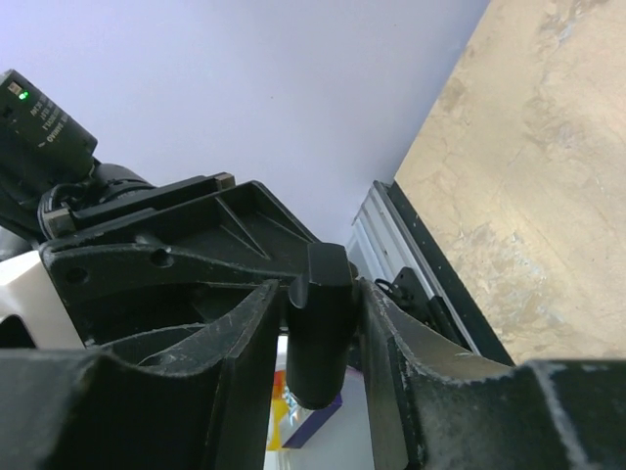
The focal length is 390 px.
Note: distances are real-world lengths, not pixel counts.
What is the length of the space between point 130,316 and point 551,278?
32.8 centimetres

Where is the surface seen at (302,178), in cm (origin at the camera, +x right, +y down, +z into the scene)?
(-3.0, -10.2, 63.2)

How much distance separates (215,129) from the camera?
55.6 cm

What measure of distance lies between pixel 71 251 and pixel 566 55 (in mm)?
434

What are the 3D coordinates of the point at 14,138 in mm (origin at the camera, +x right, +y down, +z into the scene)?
(-154, -51, 191)

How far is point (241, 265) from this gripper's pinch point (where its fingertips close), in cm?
3.5

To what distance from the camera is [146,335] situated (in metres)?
0.169

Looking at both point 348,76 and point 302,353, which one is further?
point 348,76

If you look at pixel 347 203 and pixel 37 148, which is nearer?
pixel 37 148

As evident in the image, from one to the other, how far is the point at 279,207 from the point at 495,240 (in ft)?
0.954

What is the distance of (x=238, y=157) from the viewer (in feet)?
1.929

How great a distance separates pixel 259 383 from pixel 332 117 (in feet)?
1.705

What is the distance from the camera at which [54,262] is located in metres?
0.145

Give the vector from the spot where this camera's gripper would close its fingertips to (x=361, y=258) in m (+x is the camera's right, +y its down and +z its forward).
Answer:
(0.071, 0.011, 0.514)

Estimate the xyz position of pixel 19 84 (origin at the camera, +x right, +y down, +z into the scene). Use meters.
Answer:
(-0.155, -0.080, 0.195)

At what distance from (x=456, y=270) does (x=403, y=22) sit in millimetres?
333

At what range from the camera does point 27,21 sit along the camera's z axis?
43.6 centimetres

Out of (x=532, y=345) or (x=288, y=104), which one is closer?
(x=532, y=345)

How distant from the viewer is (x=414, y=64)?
54.1cm

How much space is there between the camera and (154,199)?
185 mm

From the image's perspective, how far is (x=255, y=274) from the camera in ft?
0.524

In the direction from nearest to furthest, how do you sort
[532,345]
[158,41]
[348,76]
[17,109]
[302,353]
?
[302,353]
[17,109]
[532,345]
[158,41]
[348,76]

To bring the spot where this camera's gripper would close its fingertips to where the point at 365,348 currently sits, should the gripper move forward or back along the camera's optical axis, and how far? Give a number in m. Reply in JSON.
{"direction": "back", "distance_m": 0.028}

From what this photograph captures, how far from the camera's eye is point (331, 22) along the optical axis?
19.38 inches

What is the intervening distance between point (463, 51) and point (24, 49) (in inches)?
21.95

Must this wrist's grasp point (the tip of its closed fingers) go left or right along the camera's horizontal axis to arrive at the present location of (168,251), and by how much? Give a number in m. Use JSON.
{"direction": "left", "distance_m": 0.061}

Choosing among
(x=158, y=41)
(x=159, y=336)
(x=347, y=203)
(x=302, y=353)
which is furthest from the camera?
(x=347, y=203)
